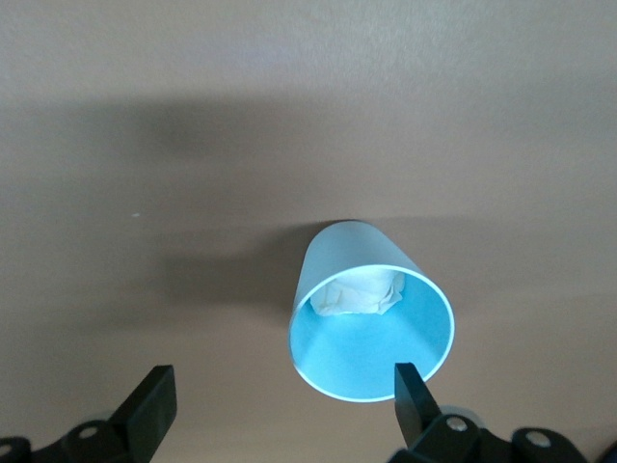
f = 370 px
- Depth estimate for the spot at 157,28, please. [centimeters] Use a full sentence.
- From the viewpoint of this photo, the spot at 157,28 is 19.5 cm away.
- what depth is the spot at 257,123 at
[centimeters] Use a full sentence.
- The camera sees the spot at 257,123 at a depth of 21.5 cm.
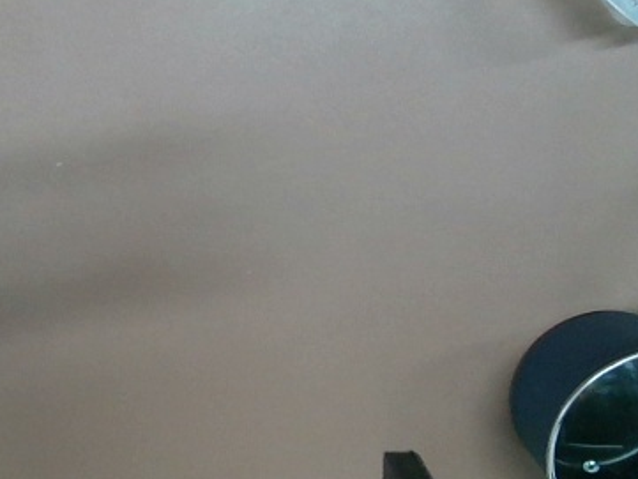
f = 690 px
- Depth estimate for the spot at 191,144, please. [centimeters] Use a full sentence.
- From the viewpoint of this photo, the spot at 191,144 is 53.7 cm away.
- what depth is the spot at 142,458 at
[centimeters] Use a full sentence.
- The camera sees the spot at 142,458 at a depth of 61.0 cm.
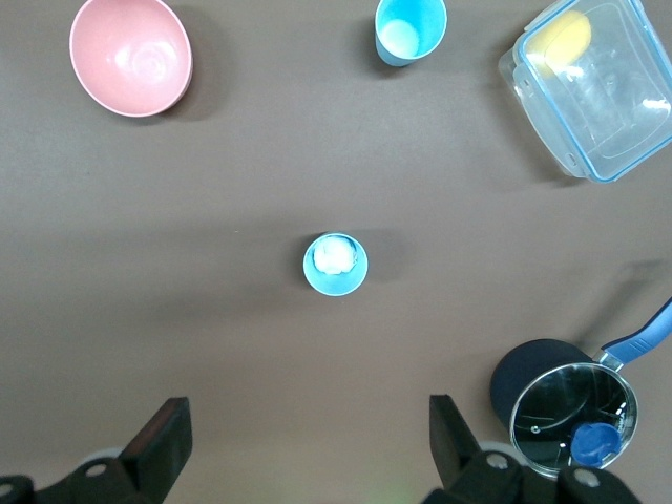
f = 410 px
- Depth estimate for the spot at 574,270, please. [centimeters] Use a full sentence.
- From the viewpoint of this photo, the spot at 574,270 is 57.9 cm away.
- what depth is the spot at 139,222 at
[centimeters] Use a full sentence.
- The camera sees the spot at 139,222 at a depth of 55.4 cm.
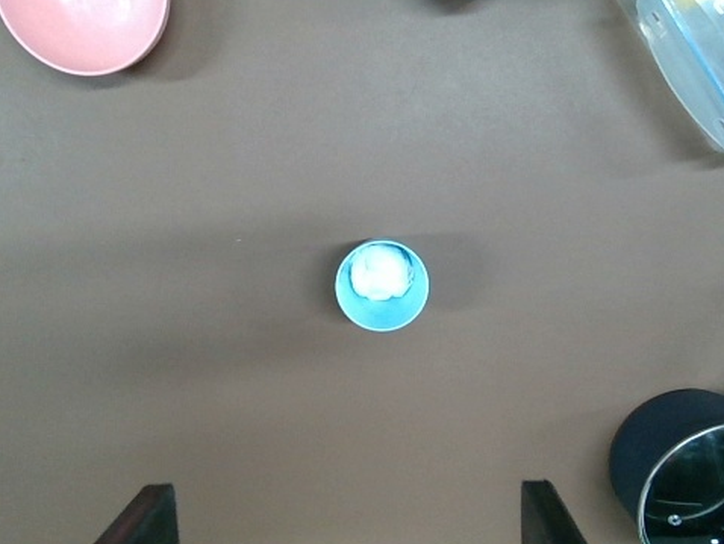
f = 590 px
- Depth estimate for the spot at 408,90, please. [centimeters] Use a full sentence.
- From the viewpoint of this photo, the spot at 408,90 is 52.9 cm away.
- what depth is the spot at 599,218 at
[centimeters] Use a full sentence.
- The camera sees the spot at 599,218 at a depth of 54.9 cm.
